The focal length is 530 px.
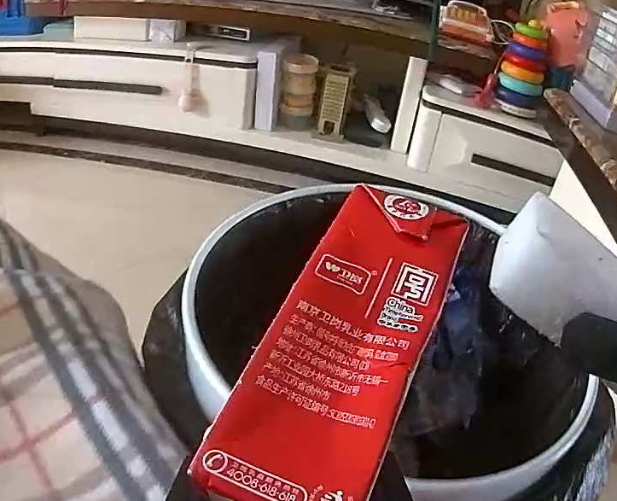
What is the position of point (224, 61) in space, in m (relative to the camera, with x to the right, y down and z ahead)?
(-0.203, -0.480, 1.262)

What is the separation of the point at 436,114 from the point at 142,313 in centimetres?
81.0

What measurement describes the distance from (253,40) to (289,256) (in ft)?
3.839

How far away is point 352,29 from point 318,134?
0.303 meters

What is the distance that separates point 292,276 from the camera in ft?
1.039

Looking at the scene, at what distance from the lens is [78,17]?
4.225 feet

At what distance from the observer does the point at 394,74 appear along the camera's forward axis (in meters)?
1.445

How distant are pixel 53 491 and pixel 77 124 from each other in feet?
4.901

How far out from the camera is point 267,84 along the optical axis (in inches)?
50.82

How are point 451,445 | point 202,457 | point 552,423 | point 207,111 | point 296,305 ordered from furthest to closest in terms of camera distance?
point 207,111 → point 451,445 → point 552,423 → point 296,305 → point 202,457

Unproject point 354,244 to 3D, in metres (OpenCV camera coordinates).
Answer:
(0.011, -0.001, 0.121)

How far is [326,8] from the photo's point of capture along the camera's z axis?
125.1cm

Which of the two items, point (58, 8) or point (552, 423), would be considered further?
point (58, 8)

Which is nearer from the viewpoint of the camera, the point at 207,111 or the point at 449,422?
the point at 449,422

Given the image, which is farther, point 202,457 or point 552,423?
point 552,423

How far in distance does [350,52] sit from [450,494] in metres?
1.431

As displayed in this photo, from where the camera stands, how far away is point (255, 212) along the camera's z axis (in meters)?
0.285

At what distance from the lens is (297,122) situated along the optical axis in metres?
1.369

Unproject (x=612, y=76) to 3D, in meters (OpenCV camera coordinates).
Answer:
(0.516, -0.317, 0.763)

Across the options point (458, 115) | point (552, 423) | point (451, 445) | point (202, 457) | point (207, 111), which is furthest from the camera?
point (207, 111)

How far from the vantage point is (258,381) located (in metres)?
0.097

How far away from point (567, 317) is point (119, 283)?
3.189 feet

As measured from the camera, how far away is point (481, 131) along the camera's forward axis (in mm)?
1208
